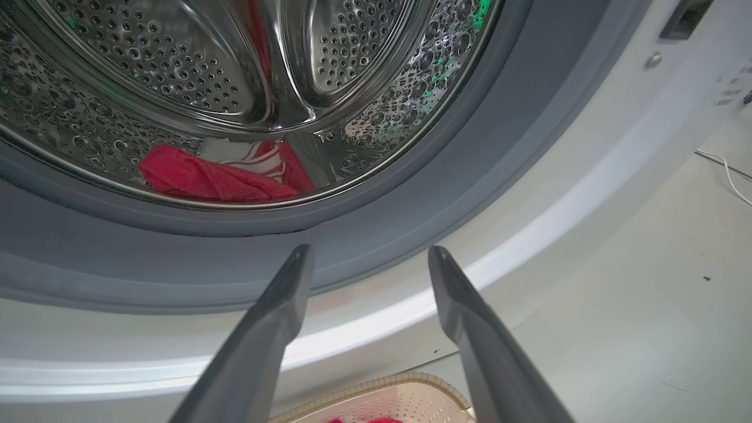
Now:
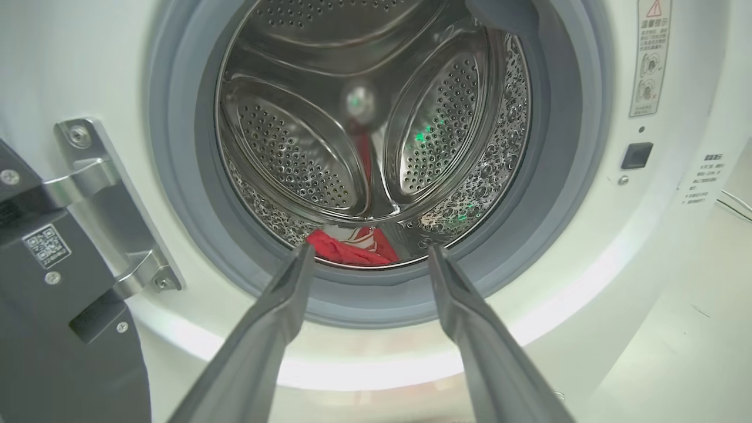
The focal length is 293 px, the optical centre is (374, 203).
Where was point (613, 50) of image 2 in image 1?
out of view
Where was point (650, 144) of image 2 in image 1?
[708, 0]
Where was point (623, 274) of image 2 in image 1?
[603, 197]
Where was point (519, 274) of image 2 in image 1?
[478, 206]
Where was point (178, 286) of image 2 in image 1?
out of view
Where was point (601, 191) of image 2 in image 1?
[622, 77]
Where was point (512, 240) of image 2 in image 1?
[476, 158]
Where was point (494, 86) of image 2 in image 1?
out of view
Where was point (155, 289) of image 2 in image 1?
out of view
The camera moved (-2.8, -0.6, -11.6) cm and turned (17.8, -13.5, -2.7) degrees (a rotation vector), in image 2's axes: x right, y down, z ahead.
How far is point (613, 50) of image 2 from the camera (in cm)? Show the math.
In image 1: out of view, so can't triangulate
Depth by eye: about 18.3 cm
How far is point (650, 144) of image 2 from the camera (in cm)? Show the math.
In image 1: (708, 0)
Lens distortion: too large to triangulate
Depth by eye: about 22.0 cm
